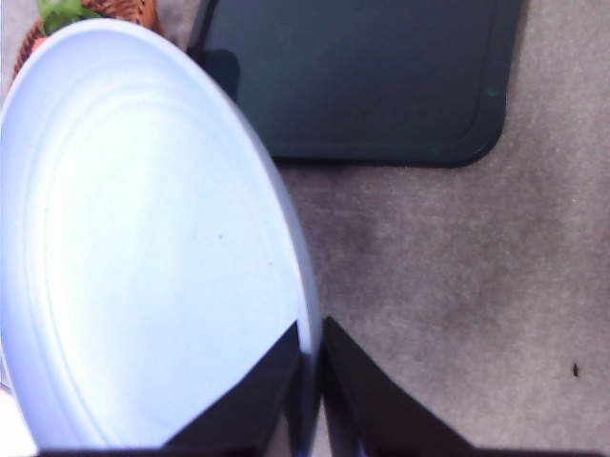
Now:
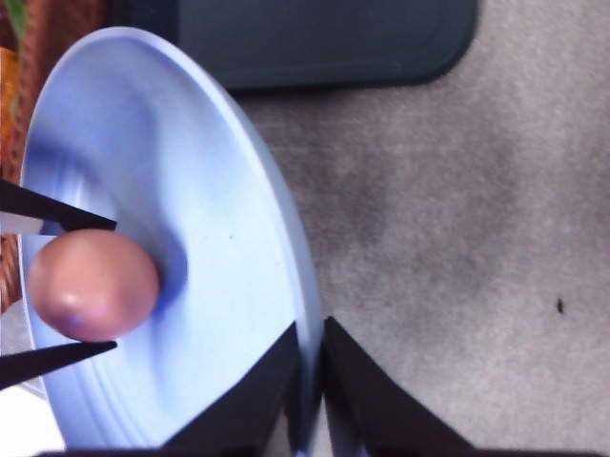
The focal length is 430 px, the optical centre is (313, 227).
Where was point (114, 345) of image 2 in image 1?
hidden
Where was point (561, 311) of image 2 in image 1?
[577, 375]
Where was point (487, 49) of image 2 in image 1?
[513, 144]
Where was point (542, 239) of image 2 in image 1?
[560, 309]
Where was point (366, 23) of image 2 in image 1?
[409, 114]
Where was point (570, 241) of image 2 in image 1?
[585, 312]
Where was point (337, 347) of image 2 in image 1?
on the gripper
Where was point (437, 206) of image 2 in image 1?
[466, 272]
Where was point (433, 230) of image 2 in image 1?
[462, 294]
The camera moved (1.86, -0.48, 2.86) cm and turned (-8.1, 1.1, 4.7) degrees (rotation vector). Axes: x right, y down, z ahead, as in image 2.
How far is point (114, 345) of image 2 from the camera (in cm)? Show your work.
Match in image 1: hidden, so can't triangulate
Depth ≈ 20.3 cm
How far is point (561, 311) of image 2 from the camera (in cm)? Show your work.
Match in image 1: (577, 375)
Lens distortion: small
Corrected for the turn = (577, 375) rotated by (8.1, -1.1, -4.7) degrees = (565, 288)
Disparity in y = 288 - 311 = -23 px
Pixels from centre = 288 - 227 = 61 px
Depth = (focal length × move down - pixels from centre × move ahead) / disparity = (430 × (-0.48) - 61 × 2.86) / (-23) = (-206.4 - 174.46) / (-23) = -380.86 / (-23) = 16.6 cm
